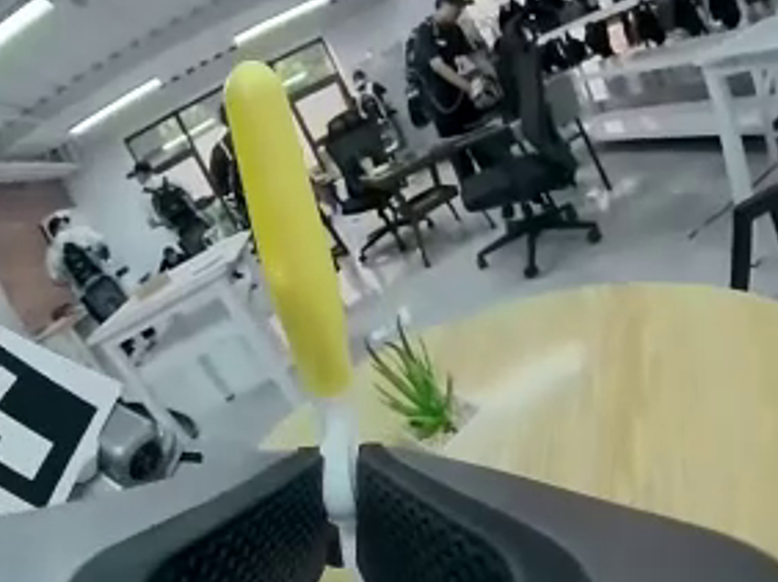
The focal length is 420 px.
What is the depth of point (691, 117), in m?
2.31
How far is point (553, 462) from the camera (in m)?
0.28
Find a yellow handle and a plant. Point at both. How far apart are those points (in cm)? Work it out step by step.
Yellow handle: pixel (277, 180), depth ≈ 10.1 cm
Plant: pixel (409, 393), depth ≈ 30.8 cm
Gap in the image plane ≈ 14.5 cm
Depth gap = 30.8 - 10.1 = 20.7 cm
Distance = sqrt(gap in the image plane^2 + depth gap^2) = sqrt(14.5^2 + 20.7^2) = 25.3 cm
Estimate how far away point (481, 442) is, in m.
0.31
